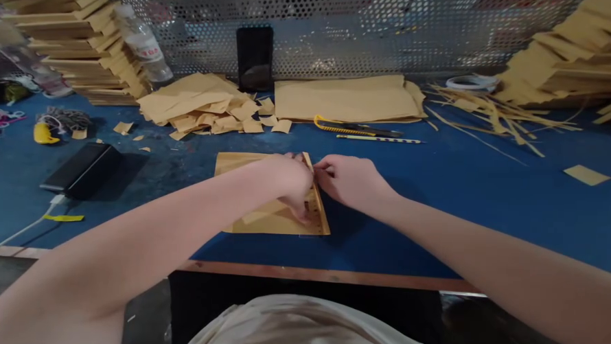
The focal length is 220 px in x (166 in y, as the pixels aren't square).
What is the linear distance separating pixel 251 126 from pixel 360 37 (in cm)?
65.9

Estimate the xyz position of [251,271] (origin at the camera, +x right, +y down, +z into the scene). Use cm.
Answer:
(-6.9, 17.1, 27.3)

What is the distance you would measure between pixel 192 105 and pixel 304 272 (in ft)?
1.502

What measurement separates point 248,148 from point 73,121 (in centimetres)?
41.1

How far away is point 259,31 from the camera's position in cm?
47.4

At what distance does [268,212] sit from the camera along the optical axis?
324mm

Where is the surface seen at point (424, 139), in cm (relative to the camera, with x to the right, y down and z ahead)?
(21.2, -8.0, 49.3)

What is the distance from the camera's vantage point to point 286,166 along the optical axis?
26.2 centimetres

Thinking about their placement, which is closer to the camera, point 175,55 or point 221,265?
point 221,265

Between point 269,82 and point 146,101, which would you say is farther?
point 269,82

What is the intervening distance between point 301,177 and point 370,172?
0.094 metres

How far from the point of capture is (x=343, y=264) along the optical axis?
11.76 inches

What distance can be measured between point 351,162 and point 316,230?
0.436 ft

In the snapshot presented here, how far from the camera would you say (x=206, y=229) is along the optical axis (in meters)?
0.199

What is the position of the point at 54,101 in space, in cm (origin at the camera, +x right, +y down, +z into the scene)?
(-67.8, -26.3, 44.0)

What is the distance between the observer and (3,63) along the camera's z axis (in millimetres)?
396

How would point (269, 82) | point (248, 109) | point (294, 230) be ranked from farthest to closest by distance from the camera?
point (269, 82) → point (248, 109) → point (294, 230)

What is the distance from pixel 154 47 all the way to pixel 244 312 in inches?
27.91

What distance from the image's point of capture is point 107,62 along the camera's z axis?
346 mm

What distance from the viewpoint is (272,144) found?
43.0 cm

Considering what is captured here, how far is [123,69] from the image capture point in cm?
38.5

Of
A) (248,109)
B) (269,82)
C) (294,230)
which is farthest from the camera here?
(269,82)

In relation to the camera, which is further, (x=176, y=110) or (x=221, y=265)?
(x=176, y=110)
